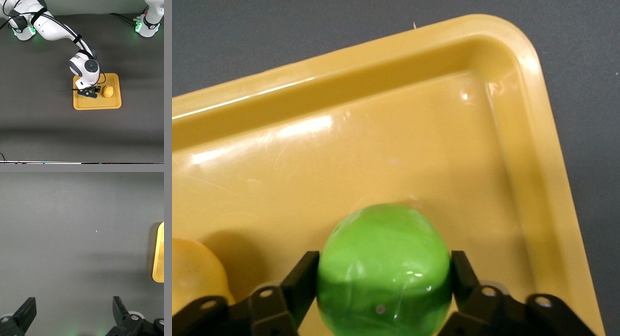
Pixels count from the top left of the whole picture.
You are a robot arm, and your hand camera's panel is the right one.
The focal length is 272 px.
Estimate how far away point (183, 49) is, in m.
0.181
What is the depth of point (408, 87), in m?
0.183
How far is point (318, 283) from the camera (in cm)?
13.1
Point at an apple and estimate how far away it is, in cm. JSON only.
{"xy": [383, 270], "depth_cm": 12.1}
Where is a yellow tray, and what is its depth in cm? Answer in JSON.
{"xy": [536, 126], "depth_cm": 16.0}
